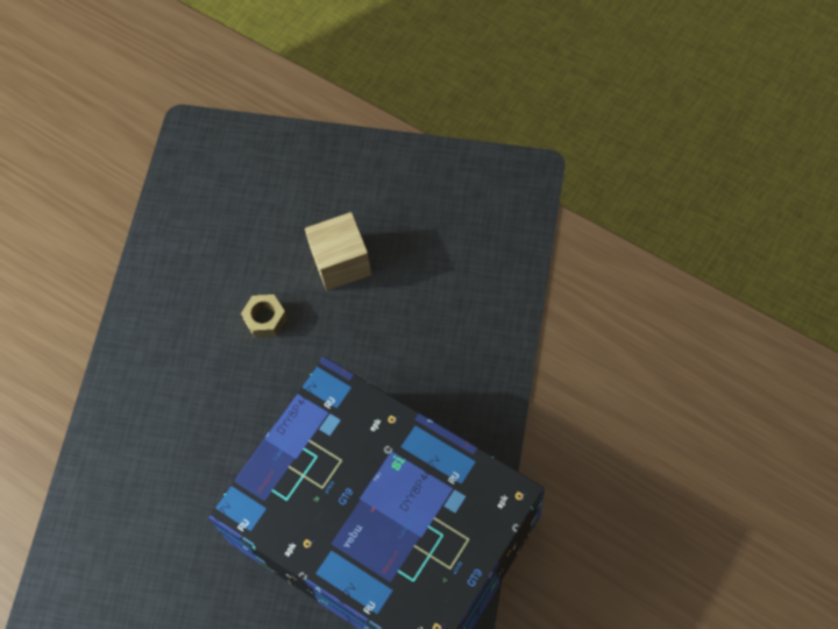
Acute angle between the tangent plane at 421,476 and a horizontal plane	0 deg
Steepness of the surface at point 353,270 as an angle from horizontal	90 deg
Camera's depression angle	66 deg
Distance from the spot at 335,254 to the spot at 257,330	7.4cm
